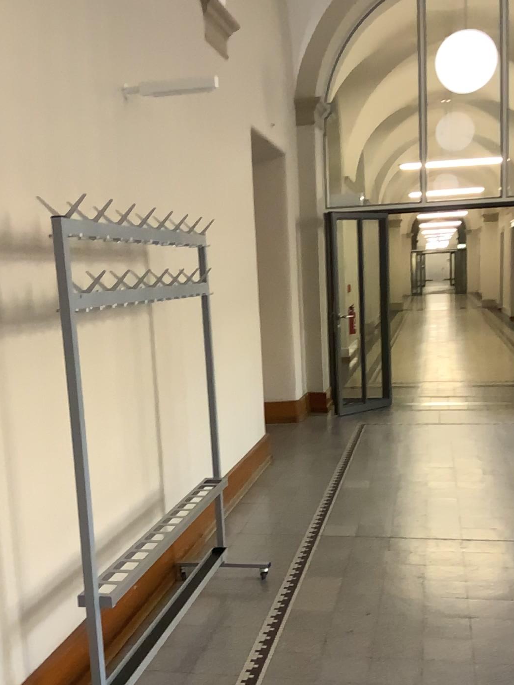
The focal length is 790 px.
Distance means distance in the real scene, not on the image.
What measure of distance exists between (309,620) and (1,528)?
153 cm

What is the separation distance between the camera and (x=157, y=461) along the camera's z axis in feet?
13.0

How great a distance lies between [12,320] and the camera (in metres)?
2.69

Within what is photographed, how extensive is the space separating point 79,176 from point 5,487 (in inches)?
51.1

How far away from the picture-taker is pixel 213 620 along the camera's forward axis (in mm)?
3499

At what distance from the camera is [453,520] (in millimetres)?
4595

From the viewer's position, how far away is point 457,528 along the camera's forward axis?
447 cm

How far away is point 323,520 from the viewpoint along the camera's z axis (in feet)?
15.5

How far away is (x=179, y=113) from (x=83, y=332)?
5.81 ft

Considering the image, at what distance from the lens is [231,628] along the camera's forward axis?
11.2 feet

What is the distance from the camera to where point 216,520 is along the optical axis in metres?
4.59

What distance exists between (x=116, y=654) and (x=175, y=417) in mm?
1378

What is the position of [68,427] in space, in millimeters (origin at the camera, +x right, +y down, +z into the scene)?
(-586, 267, 2455)

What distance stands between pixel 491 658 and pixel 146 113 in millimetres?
3009

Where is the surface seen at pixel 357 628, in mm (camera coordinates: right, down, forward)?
(435, 1238, 3345)

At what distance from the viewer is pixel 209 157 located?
4.92 m

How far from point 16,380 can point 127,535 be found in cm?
117

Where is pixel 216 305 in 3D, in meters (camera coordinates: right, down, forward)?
(-0.26, -0.23, 5.02)
